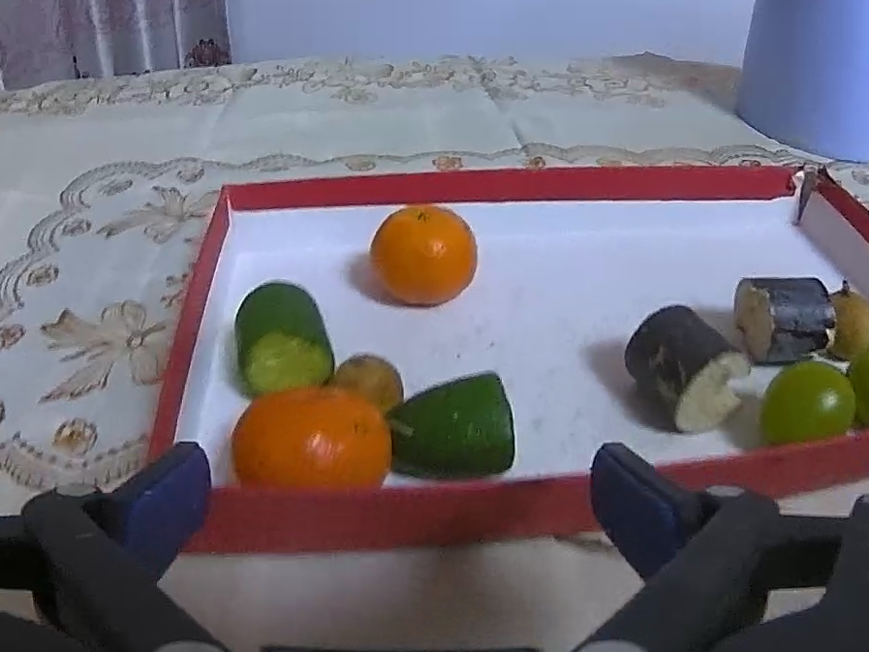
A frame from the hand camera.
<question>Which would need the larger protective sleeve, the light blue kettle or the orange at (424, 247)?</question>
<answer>The light blue kettle.</answer>
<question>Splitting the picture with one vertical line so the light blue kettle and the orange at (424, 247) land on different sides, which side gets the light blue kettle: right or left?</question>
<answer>Right.</answer>
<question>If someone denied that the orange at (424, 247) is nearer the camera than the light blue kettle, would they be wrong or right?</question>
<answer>Wrong.</answer>
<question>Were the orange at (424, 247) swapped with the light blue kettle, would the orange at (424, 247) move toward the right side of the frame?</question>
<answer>Yes.</answer>
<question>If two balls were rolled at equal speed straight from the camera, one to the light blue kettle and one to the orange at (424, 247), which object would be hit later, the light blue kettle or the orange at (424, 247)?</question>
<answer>The light blue kettle.</answer>
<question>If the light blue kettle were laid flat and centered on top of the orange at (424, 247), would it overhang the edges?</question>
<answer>Yes.</answer>
